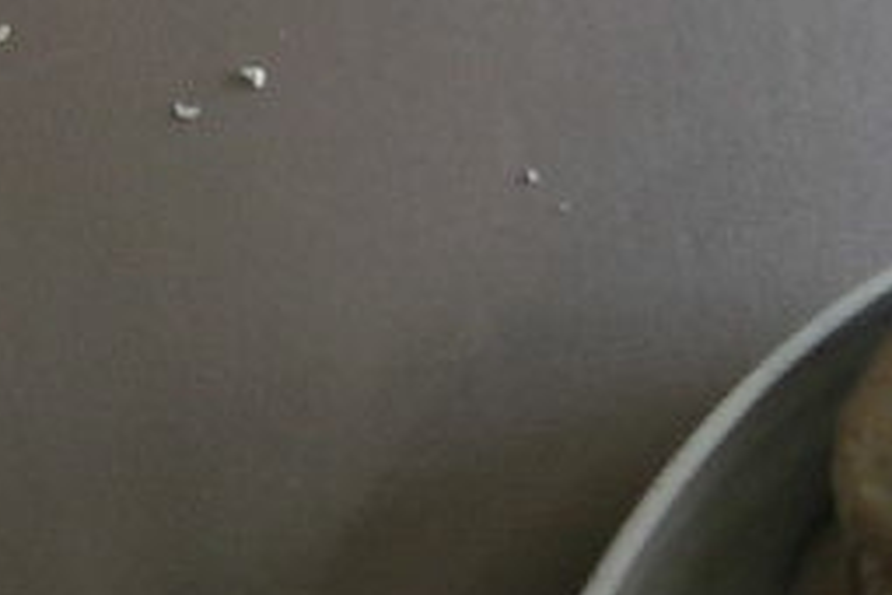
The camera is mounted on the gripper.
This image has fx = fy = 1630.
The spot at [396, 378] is 0.0 cm above the work surface.
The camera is 17.3 cm above the work surface.
